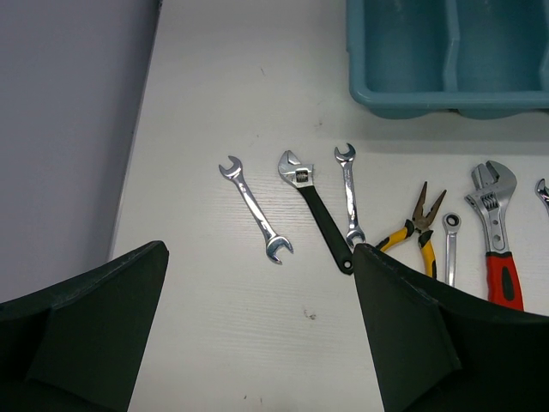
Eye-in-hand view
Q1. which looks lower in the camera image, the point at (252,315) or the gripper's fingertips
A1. the point at (252,315)

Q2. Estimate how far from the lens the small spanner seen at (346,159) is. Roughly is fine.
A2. 475 millimeters

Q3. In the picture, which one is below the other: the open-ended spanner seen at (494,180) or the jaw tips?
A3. the jaw tips

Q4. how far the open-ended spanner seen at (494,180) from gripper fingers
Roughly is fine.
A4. 419 millimeters

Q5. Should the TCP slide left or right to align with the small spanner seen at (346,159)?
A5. right

